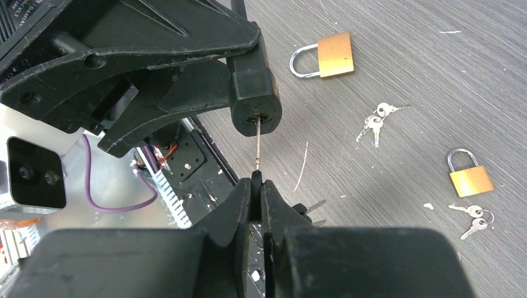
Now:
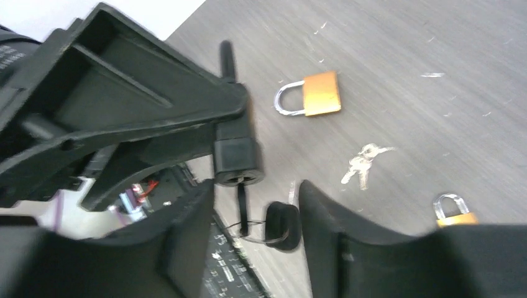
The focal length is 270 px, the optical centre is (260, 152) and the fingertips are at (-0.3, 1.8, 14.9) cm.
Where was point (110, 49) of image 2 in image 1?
out of view
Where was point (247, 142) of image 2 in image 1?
[262, 71]
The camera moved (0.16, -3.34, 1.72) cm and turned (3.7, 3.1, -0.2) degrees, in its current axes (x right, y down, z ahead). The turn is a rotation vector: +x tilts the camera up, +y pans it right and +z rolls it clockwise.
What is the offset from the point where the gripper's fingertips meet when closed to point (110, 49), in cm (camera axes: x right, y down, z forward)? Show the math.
In image 1: out of view, so can't triangulate
Depth by eye ≈ 13.2 cm
Right of the camera = (x − centre x) × depth / focal length = (110 − 260) × 13.2 / 270 = -7.3 cm
Down from the camera = (y − centre y) × depth / focal length = (49 − 152) × 13.2 / 270 = -5.0 cm
From the fingertips = (right, down, depth) − fingertips = (-7.3, -5.0, 13.2) − (-0.3, 1.8, 14.9) = (-7.0, -6.8, -1.7) cm
Between the fingers? no
